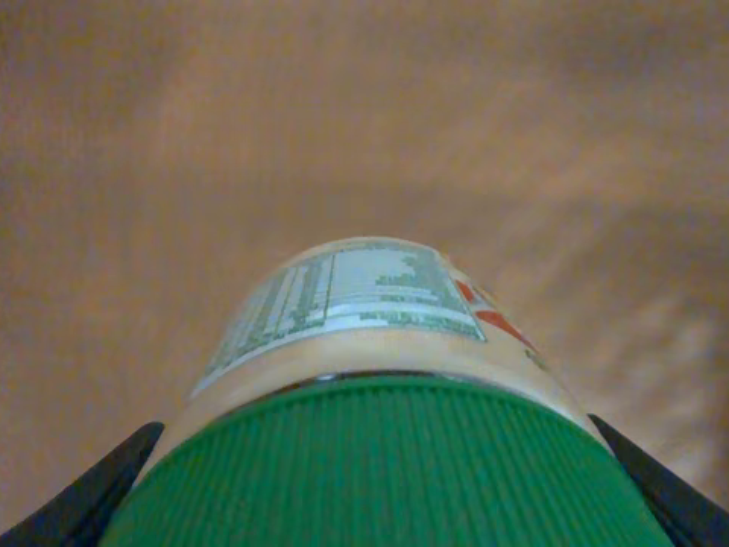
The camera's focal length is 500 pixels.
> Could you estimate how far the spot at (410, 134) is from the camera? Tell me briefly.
11.5 inches.
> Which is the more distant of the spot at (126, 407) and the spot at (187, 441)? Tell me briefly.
The farther one is the spot at (126, 407).
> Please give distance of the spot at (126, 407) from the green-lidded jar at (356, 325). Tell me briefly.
The distance is about 11.1 inches.
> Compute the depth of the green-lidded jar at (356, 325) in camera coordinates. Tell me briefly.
2.8 inches or so.
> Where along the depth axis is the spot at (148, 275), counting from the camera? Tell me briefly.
The spot at (148, 275) sits about 12.0 inches away.
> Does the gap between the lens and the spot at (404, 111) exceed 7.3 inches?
Yes
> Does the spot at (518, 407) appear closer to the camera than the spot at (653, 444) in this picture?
Yes
